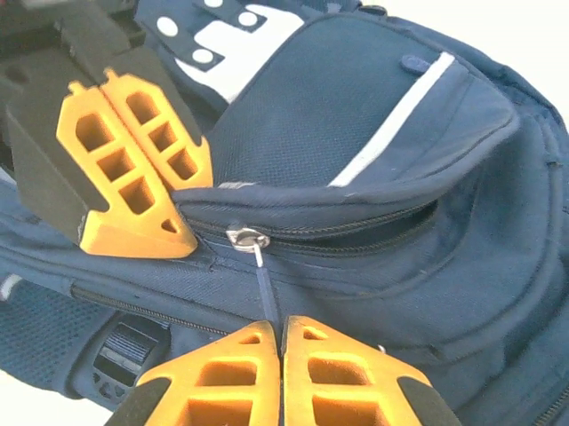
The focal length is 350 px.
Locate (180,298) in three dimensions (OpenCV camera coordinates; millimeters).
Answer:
(-38, 31, 125)

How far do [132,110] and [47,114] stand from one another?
0.028m

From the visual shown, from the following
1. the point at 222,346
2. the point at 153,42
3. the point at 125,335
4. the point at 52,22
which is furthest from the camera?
the point at 153,42

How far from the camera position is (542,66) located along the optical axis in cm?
29.7

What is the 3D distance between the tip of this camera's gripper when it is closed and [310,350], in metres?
0.021

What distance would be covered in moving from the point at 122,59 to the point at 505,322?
0.174 meters

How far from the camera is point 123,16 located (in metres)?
0.128

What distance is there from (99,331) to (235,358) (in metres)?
0.136

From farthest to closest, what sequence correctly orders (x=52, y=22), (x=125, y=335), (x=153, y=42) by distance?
(x=153, y=42) → (x=125, y=335) → (x=52, y=22)

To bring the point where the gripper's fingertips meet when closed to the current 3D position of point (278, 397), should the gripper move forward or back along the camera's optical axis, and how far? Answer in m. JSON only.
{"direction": "back", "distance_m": 0.033}

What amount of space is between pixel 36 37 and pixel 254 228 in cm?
8.8

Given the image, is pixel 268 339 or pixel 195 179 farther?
pixel 195 179

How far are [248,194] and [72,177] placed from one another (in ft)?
0.169

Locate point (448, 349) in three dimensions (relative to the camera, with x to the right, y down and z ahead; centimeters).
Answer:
(6.3, 5.3, 13.4)

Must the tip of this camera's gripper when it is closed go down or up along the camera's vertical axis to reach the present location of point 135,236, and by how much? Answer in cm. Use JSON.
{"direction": "up", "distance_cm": 2.8}

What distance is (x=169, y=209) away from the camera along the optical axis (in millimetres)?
117

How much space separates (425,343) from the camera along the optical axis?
13.4cm

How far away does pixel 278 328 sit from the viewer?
8.5cm

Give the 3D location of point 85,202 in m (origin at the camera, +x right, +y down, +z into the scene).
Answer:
(-0.056, -0.003, 0.097)

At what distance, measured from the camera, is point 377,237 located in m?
0.143

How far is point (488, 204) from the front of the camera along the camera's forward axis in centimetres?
16.9

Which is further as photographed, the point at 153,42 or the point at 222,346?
the point at 153,42

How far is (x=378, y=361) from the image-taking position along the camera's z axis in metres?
0.070

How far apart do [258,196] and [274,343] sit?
0.171 feet

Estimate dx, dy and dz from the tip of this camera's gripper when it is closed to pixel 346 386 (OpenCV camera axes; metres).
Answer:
(0.010, -0.005, -0.033)

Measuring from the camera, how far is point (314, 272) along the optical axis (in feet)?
0.446

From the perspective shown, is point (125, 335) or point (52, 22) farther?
point (125, 335)
